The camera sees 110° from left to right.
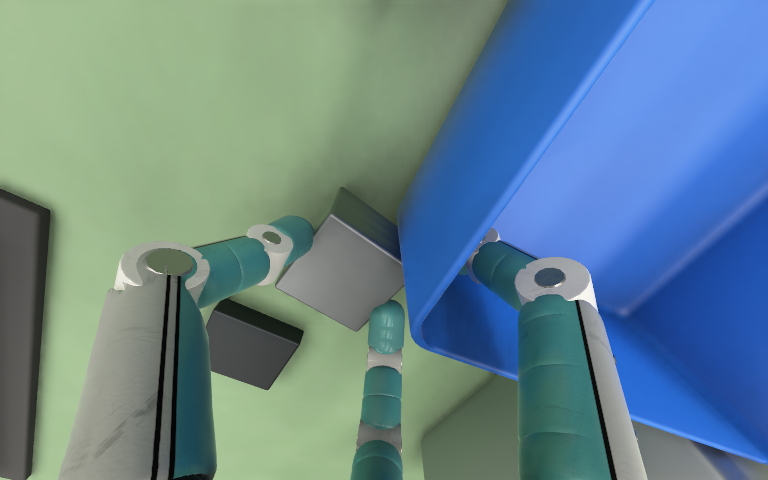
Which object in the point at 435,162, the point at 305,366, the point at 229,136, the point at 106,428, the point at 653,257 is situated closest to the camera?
the point at 106,428

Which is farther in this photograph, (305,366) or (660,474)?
(305,366)

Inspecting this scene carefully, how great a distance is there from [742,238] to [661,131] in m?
0.08

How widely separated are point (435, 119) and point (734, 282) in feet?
0.60

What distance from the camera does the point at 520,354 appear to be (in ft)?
0.21

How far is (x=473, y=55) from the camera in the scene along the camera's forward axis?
12.2 cm

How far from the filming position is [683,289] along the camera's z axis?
0.542ft

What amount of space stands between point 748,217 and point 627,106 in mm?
102

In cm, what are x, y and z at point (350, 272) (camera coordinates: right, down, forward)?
(-1.6, 1.5, 12.8)

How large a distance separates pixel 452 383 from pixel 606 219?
0.544ft

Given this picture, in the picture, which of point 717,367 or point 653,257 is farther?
point 653,257

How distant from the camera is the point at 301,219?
0.12 m

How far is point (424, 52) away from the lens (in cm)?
12.2

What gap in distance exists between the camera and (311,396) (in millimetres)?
236

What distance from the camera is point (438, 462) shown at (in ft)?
0.76

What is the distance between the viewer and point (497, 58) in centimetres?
9.5

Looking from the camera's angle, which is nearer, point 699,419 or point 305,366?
point 699,419

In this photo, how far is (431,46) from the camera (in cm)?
12.1

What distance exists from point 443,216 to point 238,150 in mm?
115

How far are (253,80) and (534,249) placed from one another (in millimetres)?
175

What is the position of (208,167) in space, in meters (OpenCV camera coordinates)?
(-0.093, -0.038, 0.144)

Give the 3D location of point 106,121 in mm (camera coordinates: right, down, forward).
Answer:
(-136, -58, 134)

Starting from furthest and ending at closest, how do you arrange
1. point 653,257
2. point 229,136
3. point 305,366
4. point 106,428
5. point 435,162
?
1. point 305,366
2. point 653,257
3. point 229,136
4. point 435,162
5. point 106,428
